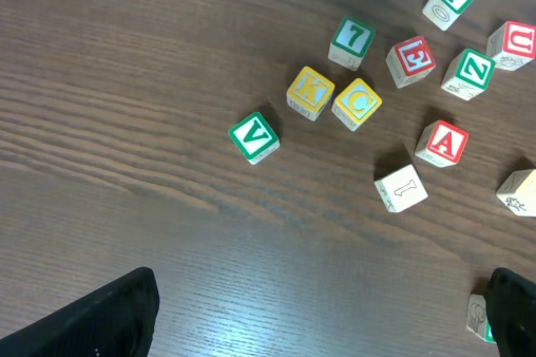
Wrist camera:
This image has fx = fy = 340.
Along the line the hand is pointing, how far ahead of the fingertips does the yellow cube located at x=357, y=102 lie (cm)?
Roughly 20.7 cm.
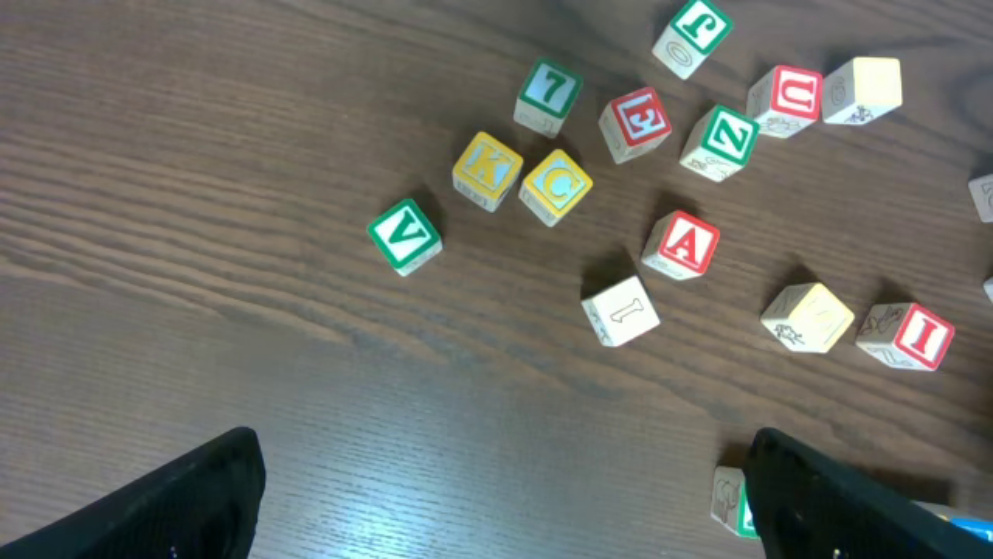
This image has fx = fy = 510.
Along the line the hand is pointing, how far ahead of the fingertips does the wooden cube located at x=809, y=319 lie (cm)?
Roughly 17.6 cm.
